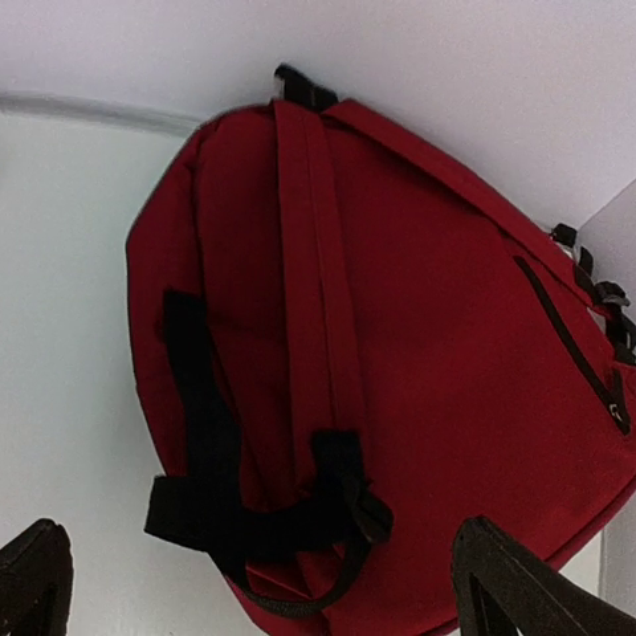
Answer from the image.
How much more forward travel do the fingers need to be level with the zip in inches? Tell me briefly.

6 inches forward.

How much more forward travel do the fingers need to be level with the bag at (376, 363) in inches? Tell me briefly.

6 inches forward.

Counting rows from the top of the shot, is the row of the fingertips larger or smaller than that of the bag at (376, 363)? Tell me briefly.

The row number is larger for the fingertips.

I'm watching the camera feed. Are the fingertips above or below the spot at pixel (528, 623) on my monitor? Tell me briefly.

The fingertips appear above the spot at pixel (528, 623) in the image.

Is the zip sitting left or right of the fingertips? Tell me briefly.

Right, judging by the image.

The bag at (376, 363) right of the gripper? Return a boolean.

True

